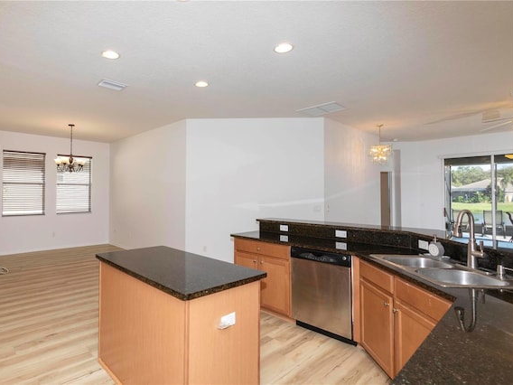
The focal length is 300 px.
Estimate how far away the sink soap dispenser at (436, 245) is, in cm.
236.7
